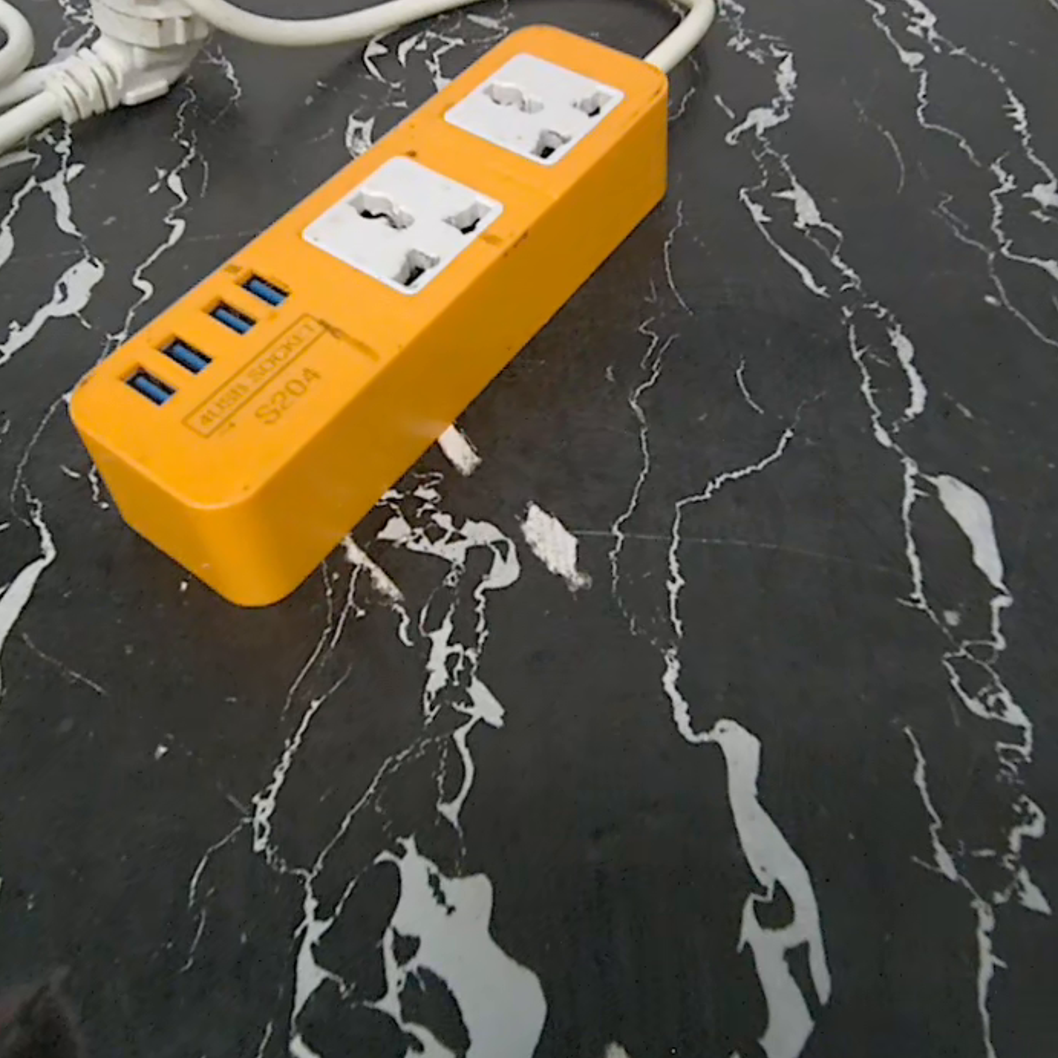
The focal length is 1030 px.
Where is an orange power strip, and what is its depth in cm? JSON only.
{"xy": [284, 392], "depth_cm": 20.1}
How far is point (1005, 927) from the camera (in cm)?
16.6
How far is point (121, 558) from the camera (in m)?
0.216
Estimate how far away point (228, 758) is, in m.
0.188
